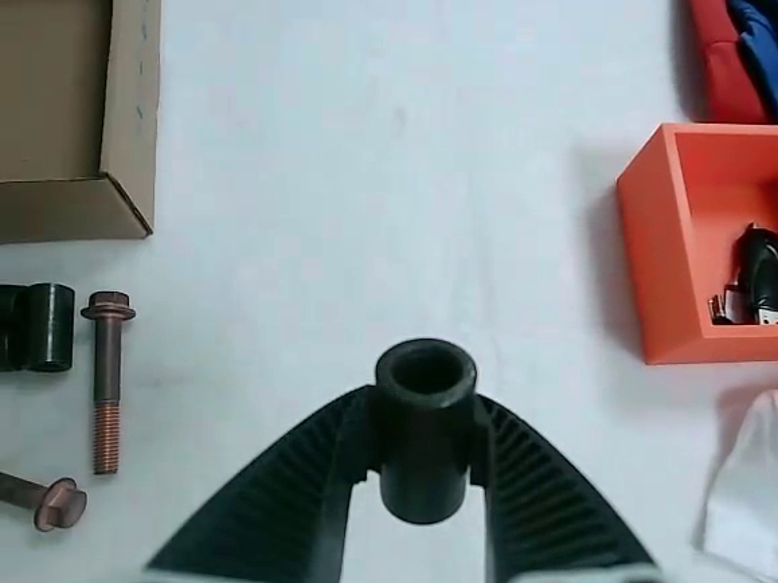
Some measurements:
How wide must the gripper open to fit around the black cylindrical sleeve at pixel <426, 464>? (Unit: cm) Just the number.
2.1
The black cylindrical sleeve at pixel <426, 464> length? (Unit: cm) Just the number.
4.3
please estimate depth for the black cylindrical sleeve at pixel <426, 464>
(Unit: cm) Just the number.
12.7
